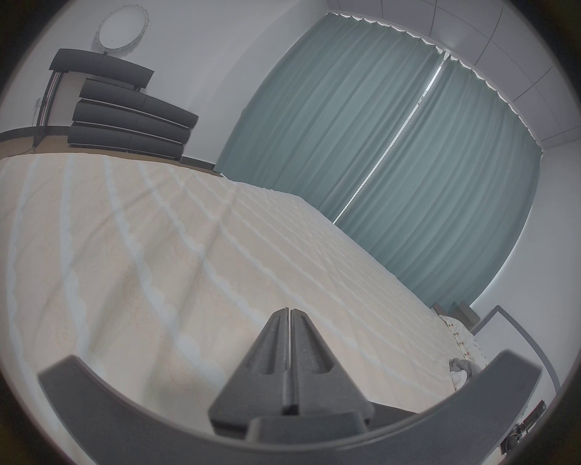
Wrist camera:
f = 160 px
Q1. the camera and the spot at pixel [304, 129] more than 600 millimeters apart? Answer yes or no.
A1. Yes.

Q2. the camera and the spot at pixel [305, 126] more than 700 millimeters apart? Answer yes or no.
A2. Yes.

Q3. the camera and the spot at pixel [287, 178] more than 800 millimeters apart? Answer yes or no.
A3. Yes.

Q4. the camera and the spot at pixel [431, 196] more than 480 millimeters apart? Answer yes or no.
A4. Yes.

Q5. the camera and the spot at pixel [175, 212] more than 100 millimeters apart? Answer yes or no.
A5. Yes.

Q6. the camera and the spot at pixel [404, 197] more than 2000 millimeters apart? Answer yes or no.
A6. No.

